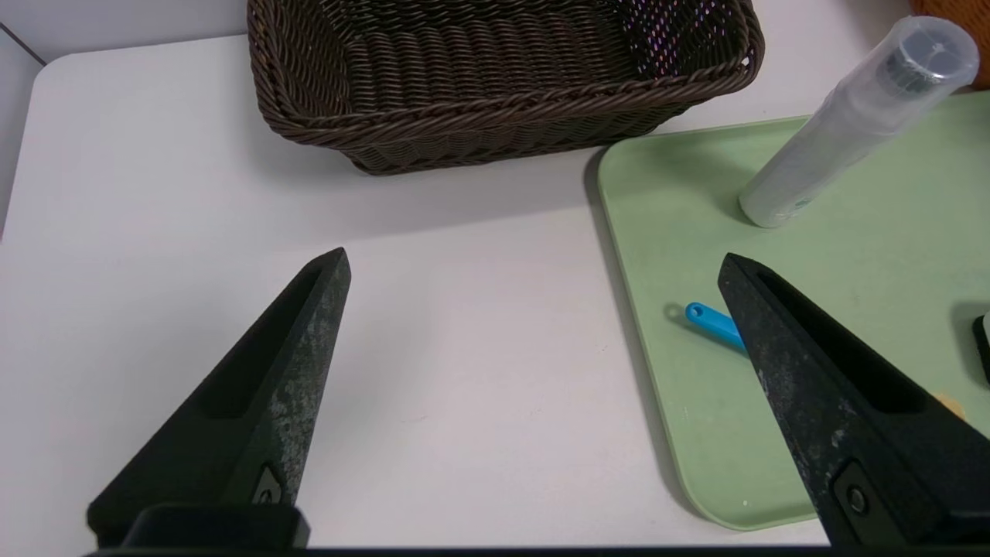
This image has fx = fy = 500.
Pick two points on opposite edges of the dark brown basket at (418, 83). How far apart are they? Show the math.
Real size ≈ 28.0 cm
Edges: (256, 87), (743, 87)
Apparent size = 743 - 256 = 487 px
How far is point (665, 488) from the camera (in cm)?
29.7
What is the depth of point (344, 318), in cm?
33.5
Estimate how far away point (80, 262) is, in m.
0.35
